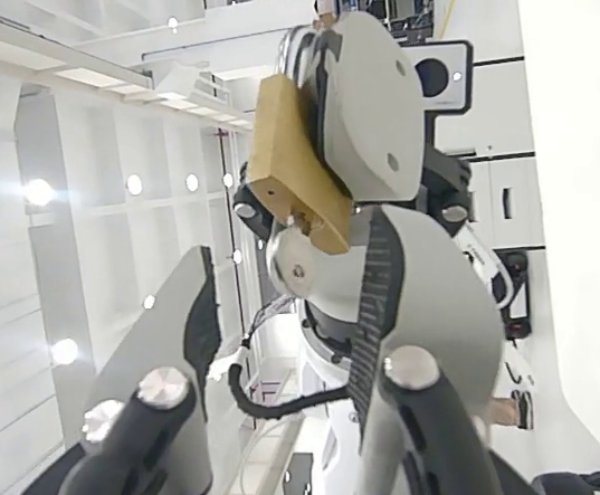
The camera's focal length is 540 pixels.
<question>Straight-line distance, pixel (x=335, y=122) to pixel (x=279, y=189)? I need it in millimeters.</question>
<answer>Estimated: 34 millimeters.</answer>
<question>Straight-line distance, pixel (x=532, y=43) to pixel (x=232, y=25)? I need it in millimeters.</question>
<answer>Estimated: 6054 millimeters.</answer>
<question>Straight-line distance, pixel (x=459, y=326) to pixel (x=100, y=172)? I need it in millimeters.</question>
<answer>Estimated: 6035 millimeters.</answer>
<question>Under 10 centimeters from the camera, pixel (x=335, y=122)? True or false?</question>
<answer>False</answer>
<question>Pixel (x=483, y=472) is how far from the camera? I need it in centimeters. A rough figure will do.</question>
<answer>The depth is 8 centimeters.</answer>
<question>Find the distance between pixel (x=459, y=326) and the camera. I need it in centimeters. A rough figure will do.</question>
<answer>Maybe 11 centimeters.</answer>
